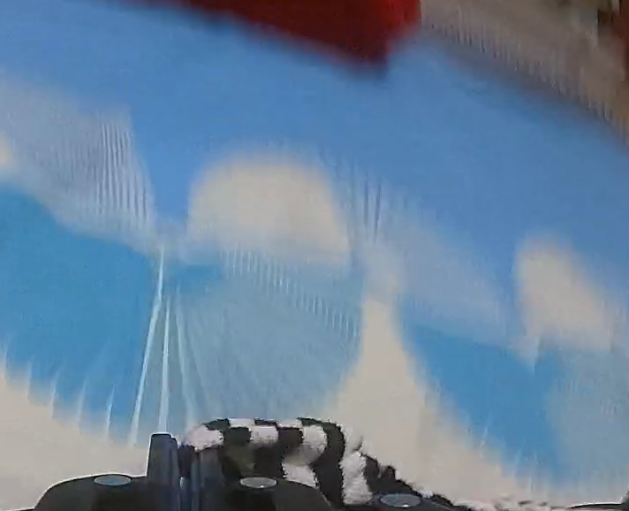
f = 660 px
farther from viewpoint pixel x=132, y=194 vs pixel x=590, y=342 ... pixel x=590, y=342
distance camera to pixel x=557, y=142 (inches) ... 32.7
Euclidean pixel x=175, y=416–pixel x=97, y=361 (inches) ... 1.8
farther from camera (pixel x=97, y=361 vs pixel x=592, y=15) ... pixel x=592, y=15
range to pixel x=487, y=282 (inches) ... 19.2
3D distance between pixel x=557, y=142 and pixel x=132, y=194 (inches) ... 25.1
